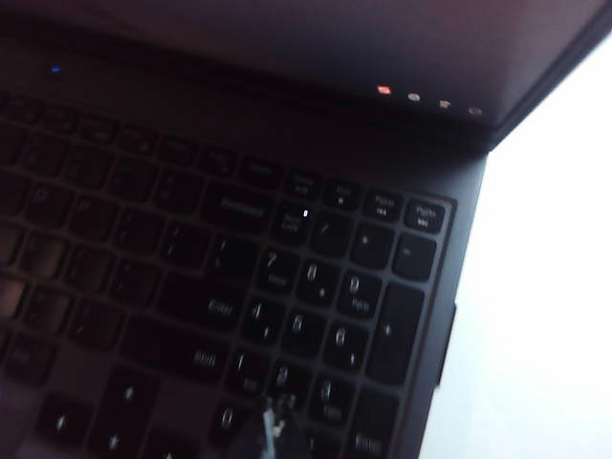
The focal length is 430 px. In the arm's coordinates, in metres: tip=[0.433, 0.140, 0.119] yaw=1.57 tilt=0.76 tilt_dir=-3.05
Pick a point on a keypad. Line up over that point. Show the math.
Keypad: at (316, 326)
Going straight down, the gripper lands at: (302, 367)
Offset right in the picture: about 0.004 m
Offset up in the picture: about 0.014 m
Picture right, in the arm's axes = (cos(yaw), sin(yaw)) = (cos(1.57), sin(1.57)) = (0.001, 1.000)
Picture up, in the arm's axes = (-sin(yaw), cos(yaw)) = (-1.000, 0.001)
Move = offset right * picture right + offset up * picture up = 0.004 * (0.001, 1.000) + 0.014 * (-1.000, 0.001) = (-0.014, 0.004) m
Target = tip + move = (0.433, 0.140) + (-0.014, 0.004) = (0.419, 0.144) m
Distance to move = sqrt((-0.014)^2 + 0.004^2) = 0.015 m
Lined up to begin with (within 0.02 m)? 0.015 < 0.02, so yes
